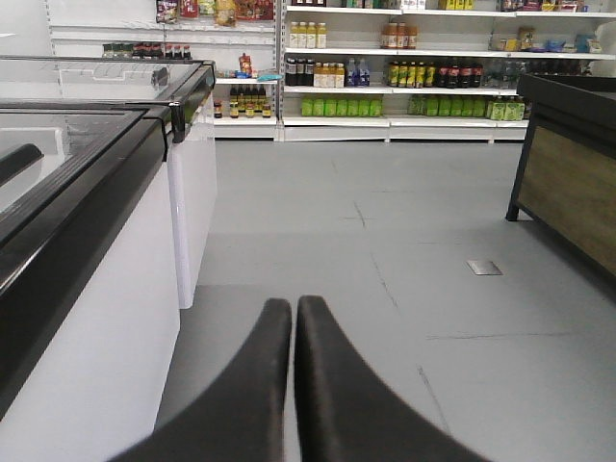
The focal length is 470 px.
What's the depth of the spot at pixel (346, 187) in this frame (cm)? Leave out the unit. 293
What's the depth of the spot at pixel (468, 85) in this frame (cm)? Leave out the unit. 397
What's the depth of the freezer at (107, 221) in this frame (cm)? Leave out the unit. 54
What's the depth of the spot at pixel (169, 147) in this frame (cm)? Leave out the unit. 97
